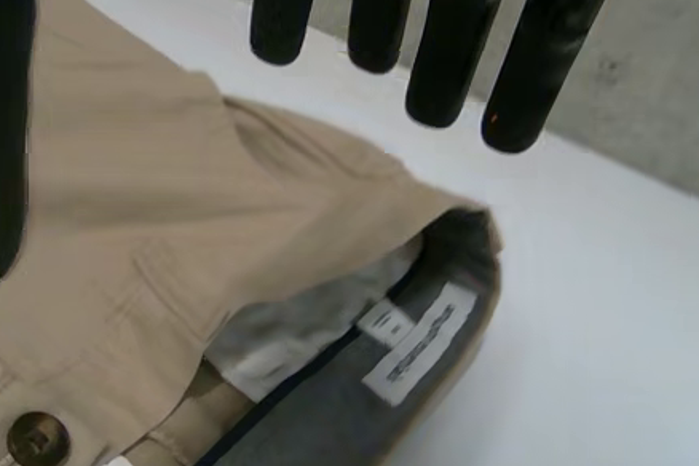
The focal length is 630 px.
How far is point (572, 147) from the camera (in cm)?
58.9
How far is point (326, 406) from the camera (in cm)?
23.3
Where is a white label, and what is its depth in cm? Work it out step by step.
Position in the image: (415, 356)
Edges: (411, 331), (441, 357)
Span in pixels = √((441 - 411)² + (357 - 331)²) = 40 px
True span ≈ 1.6 cm
Depth = focal length · true span / span in pixels = 630 · 1.6 / 40 = 25.2 cm
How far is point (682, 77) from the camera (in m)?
0.54
